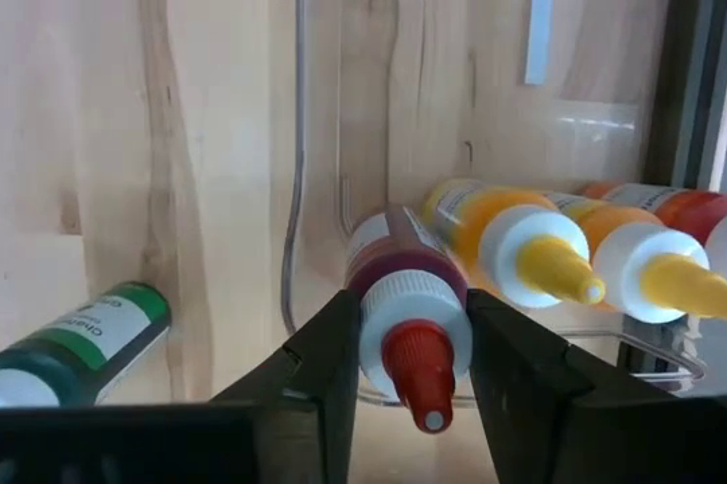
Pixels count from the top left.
If I tell you to grab whichever is farther left in the image, which do you take, the green bottle at (x=62, y=367) or the red cap at (x=415, y=348)?
the green bottle
Using a camera frame where z increases straight out from the lens, is the z value of the green bottle at (x=62, y=367) larger than that of the red cap at (x=415, y=348)?
yes
If the aim is to nudge the green bottle at (x=62, y=367) so it ends up nearer the red cap at (x=415, y=348), should the gripper contact the green bottle at (x=62, y=367) on its left or right side from the camera's perspective?
left
If the yellow-capped bottle at (x=517, y=242) were knocked straight sideways toward the closer of the photo's left and right edges, which edge would it head for, left or right?
right
A caption banner slides in from one edge of the photo. From which edge, top or bottom, must it come to cover the red cap at (x=415, y=348) before the yellow-capped bottle at (x=517, y=242)?
bottom
